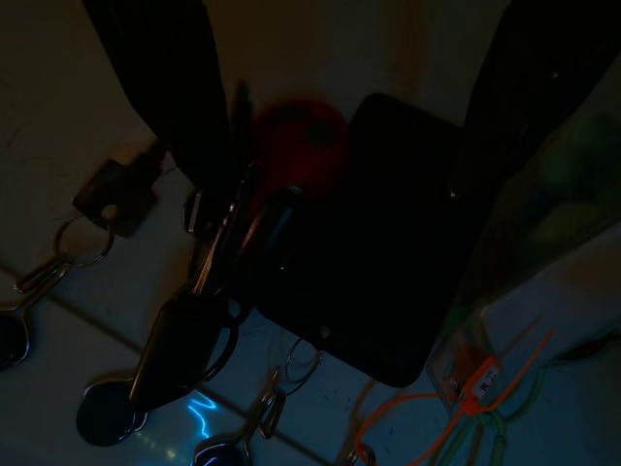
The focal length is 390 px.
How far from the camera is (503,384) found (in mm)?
121

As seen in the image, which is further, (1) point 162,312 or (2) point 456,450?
(2) point 456,450

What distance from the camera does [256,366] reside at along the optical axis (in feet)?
0.426

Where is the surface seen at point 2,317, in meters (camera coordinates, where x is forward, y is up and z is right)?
(0.112, -0.023, -0.091)

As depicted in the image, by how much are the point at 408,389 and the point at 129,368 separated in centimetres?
9.7

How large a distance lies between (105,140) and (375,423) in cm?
13.5

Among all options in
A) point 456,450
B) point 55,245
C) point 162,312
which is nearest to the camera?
point 162,312

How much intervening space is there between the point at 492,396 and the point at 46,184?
156 mm

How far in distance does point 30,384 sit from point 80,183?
0.206ft

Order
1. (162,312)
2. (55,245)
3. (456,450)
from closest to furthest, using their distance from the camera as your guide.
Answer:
(162,312), (55,245), (456,450)

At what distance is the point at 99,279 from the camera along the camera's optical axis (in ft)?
0.397

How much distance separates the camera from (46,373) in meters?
0.115

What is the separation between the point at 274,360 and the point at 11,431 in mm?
80

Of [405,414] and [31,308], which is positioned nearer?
[31,308]

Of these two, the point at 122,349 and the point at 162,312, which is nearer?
the point at 162,312

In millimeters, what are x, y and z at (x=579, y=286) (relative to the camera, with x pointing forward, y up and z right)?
(122, -15, 86)

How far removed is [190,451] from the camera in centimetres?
12.4

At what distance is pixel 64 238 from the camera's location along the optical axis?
11.9cm

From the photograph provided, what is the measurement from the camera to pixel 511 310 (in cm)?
12.1

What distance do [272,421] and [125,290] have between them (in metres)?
0.065

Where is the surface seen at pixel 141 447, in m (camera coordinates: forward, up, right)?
(0.120, -0.066, -0.054)

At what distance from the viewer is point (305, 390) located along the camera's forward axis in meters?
0.134

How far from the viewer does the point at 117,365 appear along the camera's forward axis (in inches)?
4.73
